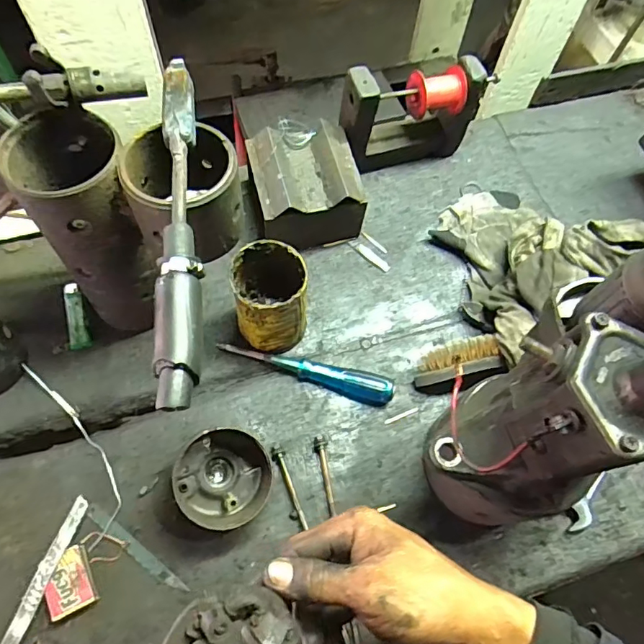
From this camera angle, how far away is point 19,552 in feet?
1.570

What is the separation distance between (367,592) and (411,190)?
528mm

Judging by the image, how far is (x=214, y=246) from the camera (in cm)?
41.7

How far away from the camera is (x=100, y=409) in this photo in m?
0.545

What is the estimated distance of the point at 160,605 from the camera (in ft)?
1.539

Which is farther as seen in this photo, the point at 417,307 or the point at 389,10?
the point at 389,10

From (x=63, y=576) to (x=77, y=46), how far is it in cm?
57.6

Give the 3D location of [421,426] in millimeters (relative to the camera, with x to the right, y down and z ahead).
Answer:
(109, 113, 549)

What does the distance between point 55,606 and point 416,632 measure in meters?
0.347

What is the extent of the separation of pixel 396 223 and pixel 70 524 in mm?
497

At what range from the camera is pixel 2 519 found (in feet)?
1.590

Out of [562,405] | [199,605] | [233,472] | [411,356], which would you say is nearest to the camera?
[199,605]

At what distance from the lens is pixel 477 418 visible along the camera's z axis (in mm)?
406

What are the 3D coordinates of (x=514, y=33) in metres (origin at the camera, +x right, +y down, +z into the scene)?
(0.303, -0.454, 0.794)

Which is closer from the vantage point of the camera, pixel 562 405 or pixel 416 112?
pixel 562 405

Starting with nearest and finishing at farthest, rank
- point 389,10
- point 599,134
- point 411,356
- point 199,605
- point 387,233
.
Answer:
point 199,605 → point 411,356 → point 387,233 → point 599,134 → point 389,10

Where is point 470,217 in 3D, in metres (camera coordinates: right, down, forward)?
(0.195, -0.136, 0.661)

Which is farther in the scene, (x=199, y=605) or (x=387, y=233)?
(x=387, y=233)

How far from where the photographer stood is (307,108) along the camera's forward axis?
0.952 meters

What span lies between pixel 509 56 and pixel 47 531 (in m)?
0.920

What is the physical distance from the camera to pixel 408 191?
0.681 metres

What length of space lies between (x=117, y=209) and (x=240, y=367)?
8.68 inches

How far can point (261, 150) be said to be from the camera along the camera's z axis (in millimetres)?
584
